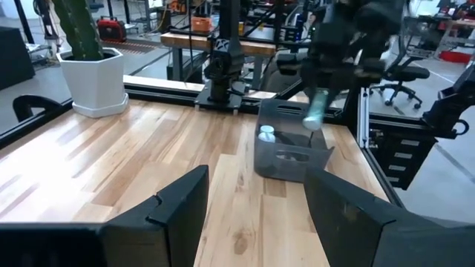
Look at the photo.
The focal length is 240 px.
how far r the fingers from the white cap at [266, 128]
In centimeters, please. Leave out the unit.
36.6
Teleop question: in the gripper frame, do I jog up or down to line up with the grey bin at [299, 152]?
down
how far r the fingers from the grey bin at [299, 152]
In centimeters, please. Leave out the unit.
31.3
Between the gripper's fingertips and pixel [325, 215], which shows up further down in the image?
pixel [325, 215]
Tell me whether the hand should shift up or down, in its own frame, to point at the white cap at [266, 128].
down
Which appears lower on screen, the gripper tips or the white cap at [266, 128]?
the gripper tips
